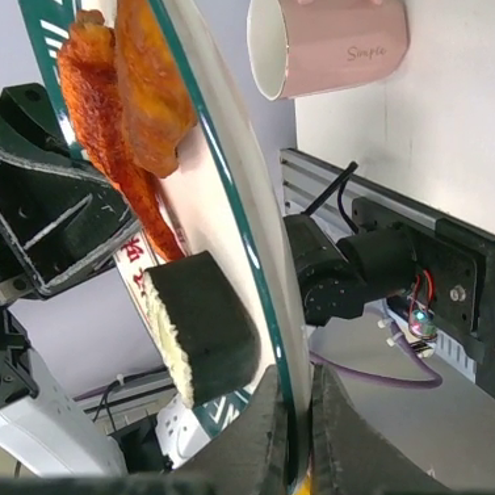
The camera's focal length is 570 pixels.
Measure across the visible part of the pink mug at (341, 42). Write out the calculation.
True size: about 12.8 cm
Edges: (247, 42), (408, 42)
Apparent size = 408 - 247 = 161 px
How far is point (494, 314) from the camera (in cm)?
43.5
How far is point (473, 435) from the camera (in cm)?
50.5
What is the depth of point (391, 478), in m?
0.076
